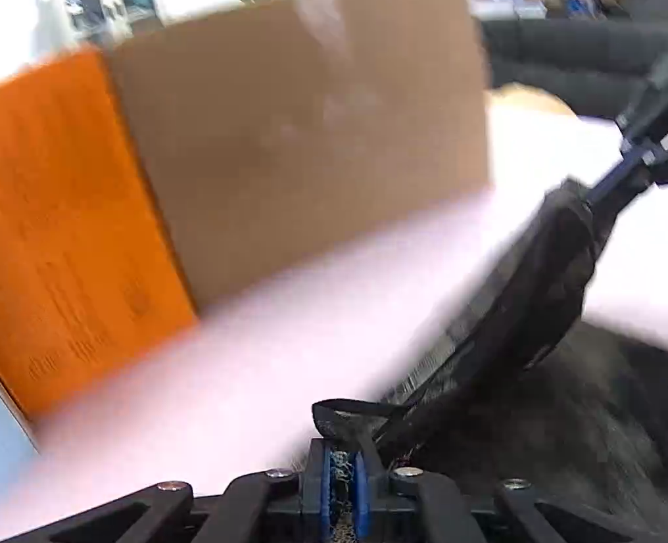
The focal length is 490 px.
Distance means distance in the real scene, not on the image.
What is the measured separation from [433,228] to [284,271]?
173mm

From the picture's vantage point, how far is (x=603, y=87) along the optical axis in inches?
58.68

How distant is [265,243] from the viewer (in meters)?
0.447

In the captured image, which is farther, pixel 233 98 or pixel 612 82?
pixel 612 82

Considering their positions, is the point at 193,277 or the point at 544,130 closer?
the point at 193,277

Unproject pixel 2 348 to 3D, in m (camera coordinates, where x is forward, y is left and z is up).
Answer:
(0.318, 0.254, -0.050)

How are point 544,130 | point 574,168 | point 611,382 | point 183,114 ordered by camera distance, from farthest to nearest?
point 544,130, point 574,168, point 183,114, point 611,382

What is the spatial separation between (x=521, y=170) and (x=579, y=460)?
493 millimetres

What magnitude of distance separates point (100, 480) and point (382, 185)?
369mm

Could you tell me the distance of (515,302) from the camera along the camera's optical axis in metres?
0.232

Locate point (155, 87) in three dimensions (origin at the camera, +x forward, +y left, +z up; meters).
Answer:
(0.347, 0.135, 0.145)

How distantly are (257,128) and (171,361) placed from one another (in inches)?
8.38

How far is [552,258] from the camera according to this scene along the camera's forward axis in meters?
0.238

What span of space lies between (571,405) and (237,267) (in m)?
0.297

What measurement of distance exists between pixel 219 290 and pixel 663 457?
14.67 inches

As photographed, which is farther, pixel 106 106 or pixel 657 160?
pixel 106 106

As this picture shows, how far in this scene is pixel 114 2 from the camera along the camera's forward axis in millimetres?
3281

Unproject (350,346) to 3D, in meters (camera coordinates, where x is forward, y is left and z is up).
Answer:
(0.382, -0.013, -0.058)

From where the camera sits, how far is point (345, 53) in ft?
1.392

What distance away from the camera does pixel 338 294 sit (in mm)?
453

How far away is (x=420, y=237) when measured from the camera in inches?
20.45

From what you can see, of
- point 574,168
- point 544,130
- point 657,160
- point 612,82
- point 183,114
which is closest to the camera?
point 657,160

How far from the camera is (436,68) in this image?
48.0cm
